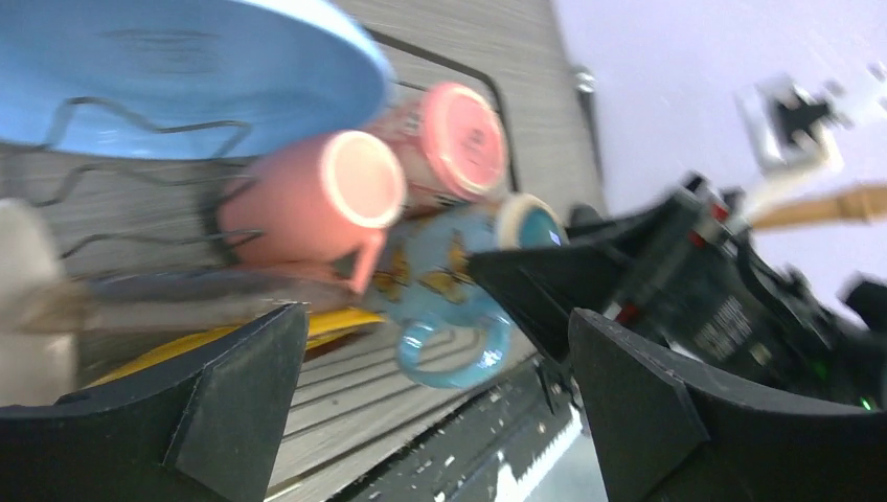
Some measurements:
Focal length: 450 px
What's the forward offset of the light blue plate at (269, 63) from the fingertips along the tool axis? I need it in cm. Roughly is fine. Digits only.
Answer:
15
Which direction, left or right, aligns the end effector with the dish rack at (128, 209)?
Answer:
left
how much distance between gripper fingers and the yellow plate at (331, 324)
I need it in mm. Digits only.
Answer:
83
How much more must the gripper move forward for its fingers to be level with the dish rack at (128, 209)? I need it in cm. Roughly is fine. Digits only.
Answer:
12
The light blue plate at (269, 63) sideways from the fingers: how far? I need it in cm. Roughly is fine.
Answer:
9 left
